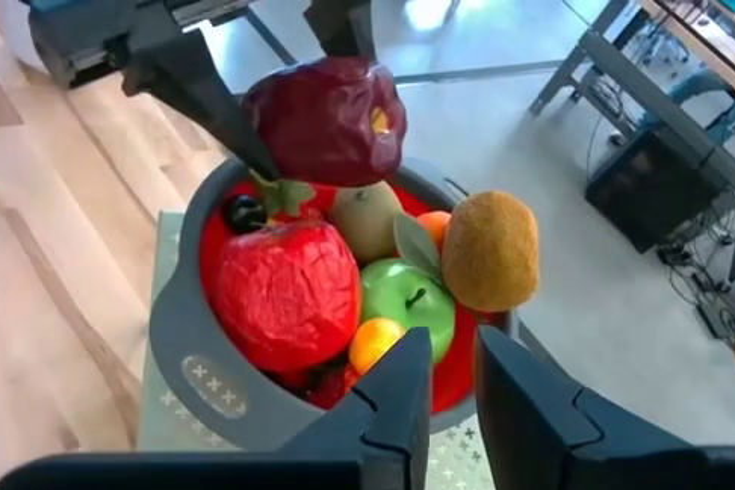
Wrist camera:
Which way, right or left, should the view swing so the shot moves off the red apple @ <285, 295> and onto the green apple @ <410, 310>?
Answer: Right.
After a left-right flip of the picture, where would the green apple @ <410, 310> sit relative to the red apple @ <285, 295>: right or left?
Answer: Left.
